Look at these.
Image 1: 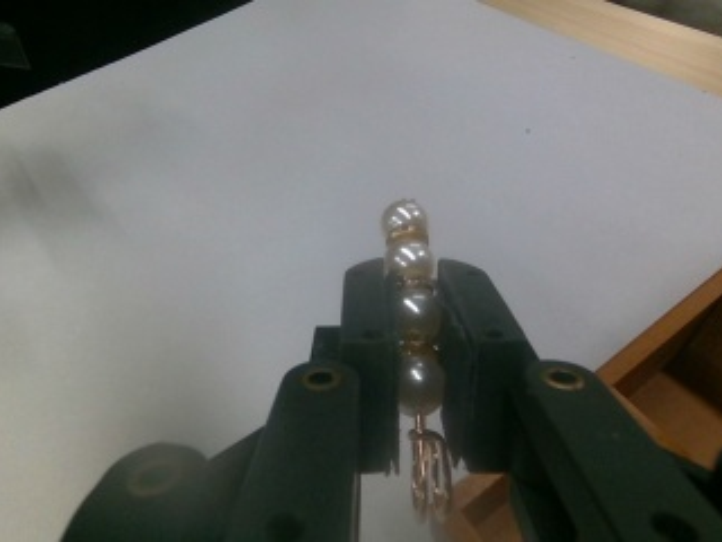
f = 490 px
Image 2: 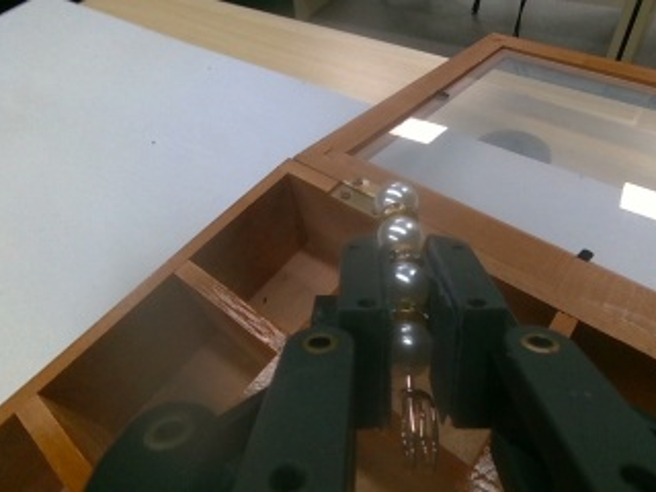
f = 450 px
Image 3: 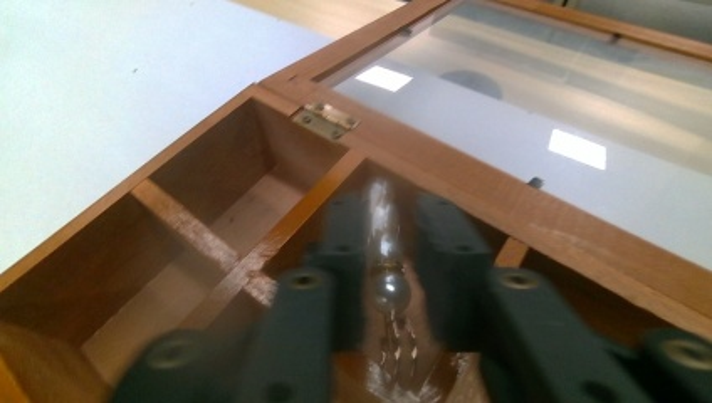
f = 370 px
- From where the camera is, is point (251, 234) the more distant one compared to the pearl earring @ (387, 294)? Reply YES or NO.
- YES.
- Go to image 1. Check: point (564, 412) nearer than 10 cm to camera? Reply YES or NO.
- YES.
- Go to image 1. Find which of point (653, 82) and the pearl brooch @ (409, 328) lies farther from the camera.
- Point (653, 82).
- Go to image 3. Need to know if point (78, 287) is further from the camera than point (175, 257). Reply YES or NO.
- NO.
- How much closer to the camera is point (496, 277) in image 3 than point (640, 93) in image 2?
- 17.5 cm.
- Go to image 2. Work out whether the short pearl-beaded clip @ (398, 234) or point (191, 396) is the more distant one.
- Point (191, 396).
